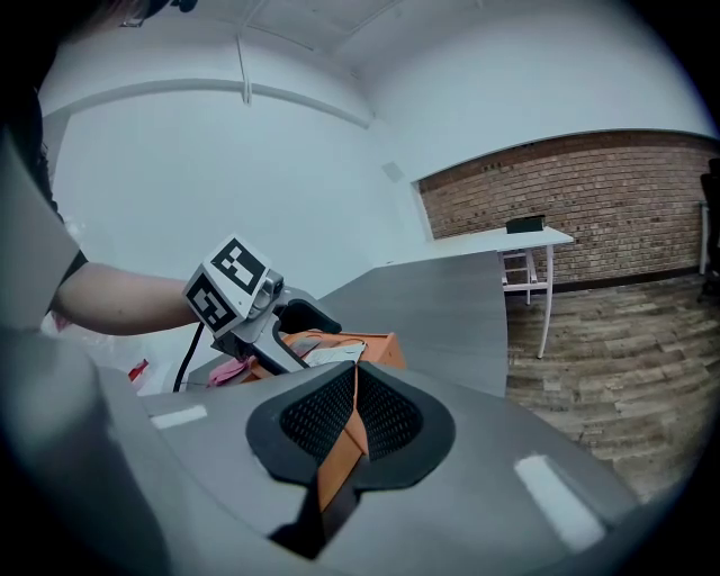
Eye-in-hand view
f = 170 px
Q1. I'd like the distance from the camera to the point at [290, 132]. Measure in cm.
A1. 79.0 cm

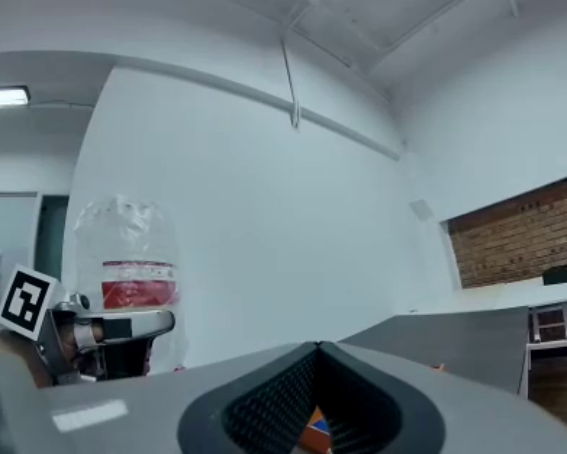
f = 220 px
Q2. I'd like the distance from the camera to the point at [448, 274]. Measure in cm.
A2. 149.5 cm

